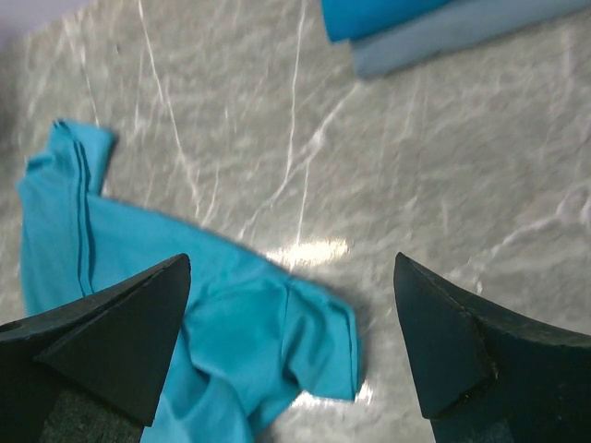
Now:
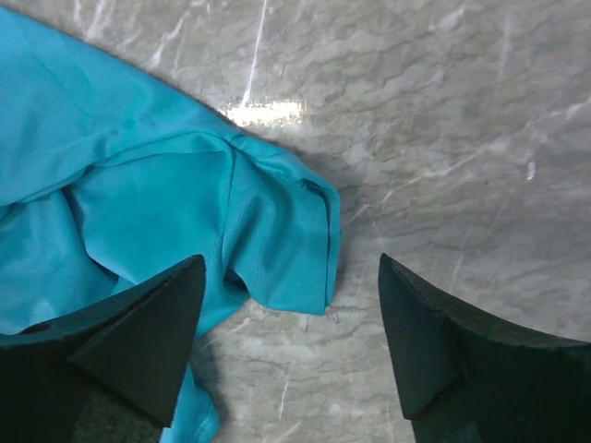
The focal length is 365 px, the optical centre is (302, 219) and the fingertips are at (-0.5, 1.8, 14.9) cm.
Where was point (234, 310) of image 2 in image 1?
[289, 400]
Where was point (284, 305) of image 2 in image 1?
[325, 392]
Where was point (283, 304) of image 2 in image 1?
[323, 391]
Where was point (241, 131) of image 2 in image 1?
[291, 276]
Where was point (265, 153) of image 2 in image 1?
[306, 288]
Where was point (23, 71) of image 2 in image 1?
[164, 247]
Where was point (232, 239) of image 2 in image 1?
[287, 344]
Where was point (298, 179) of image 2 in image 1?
[326, 302]
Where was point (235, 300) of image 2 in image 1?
[290, 390]
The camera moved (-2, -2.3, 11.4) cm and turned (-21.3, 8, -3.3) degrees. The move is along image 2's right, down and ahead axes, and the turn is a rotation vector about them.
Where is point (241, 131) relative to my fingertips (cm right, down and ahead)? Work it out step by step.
In image 1: (291, 276)
Lens distortion: small
Corrected for the turn = (291, 276) rotated by (21.3, -8, 3.3) degrees = (239, 136)
Shift in y = 136 - 131 = 5 px, too small to triangulate
Estimated depth ≈ 20.8 cm
Right of the camera = (x - centre x) × depth / focal length = (241 - 302) × 20.8 / 365 = -3.5 cm
Down from the camera = (y - centre y) × depth / focal length = (131 - 219) × 20.8 / 365 = -5.0 cm
Offset = (right, down, depth) - fingertips = (-3.5, -5.0, 20.8) - (-0.5, 1.8, 14.9) = (-3.0, -6.8, 5.9) cm
Would closing now pinch that exact spot? no
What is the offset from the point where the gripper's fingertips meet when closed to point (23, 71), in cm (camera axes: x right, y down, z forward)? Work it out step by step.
In image 1: (164, 247)
Lens distortion: small
Corrected for the turn = (164, 247) rotated by (21.3, -8, 3.3) degrees = (96, 94)
Shift in x = 96 - 23 = 73 px
Pixels from centre = 96 - 302 = -206 px
Depth = (focal length × move right - pixels from centre × move ahead) / shift = (365 × (-2) - (-206) × 11.4) / 73 = (-730 - (-2348.4)) / 73 = 1618.4 / 73 = 22.2 cm
Right of the camera ≈ -17.2 cm
Down from the camera ≈ -9.1 cm
Offset = (right, down, depth) - fingertips = (-17.2, -9.1, 22.2) - (-0.5, 1.8, 14.9) = (-16.7, -10.9, 7.3) cm
Would closing now pinch that exact spot? no
